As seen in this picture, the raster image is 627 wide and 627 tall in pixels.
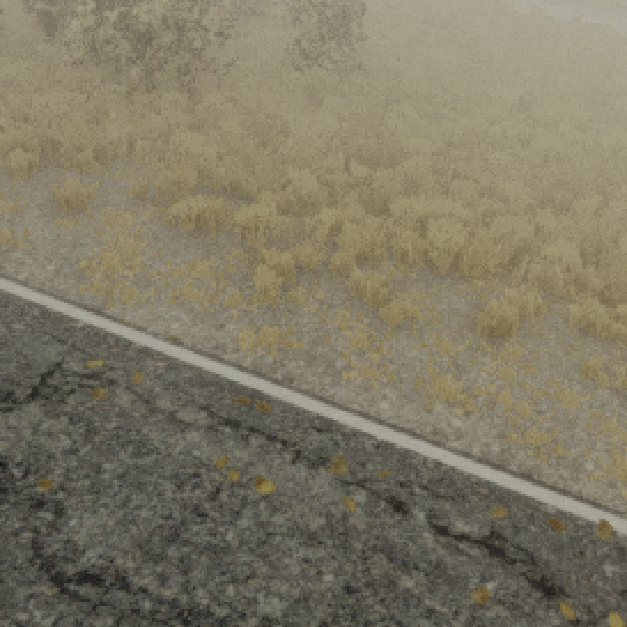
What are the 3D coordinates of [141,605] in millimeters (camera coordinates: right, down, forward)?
(-1103, 1922, 5333)

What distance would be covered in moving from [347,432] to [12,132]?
7540mm

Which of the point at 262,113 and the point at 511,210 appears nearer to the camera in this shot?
the point at 511,210

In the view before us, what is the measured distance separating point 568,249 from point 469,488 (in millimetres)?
4340

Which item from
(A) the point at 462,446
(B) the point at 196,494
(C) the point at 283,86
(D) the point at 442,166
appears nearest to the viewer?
(B) the point at 196,494

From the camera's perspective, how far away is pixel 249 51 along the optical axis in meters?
16.9

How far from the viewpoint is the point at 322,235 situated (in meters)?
9.75

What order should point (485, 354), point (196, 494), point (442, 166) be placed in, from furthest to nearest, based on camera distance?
point (442, 166)
point (485, 354)
point (196, 494)

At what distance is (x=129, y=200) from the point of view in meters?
10.6

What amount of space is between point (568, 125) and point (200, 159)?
6912 millimetres

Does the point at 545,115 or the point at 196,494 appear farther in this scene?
the point at 545,115

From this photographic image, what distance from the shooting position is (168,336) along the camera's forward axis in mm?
7998

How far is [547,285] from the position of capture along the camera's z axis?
9268 mm

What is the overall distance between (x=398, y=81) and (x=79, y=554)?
1245cm

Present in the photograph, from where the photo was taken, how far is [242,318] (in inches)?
333

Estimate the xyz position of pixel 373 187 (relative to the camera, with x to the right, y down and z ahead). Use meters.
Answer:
(0.94, -1.92, 10.87)

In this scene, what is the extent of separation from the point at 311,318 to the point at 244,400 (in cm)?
172

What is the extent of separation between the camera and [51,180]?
433 inches

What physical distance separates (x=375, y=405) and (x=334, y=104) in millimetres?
8334

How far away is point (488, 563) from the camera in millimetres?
5651

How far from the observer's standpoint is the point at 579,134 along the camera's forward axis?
43.4 feet

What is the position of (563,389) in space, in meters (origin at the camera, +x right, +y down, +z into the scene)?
(2.69, 0.79, 7.63)

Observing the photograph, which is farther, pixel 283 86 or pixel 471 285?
pixel 283 86
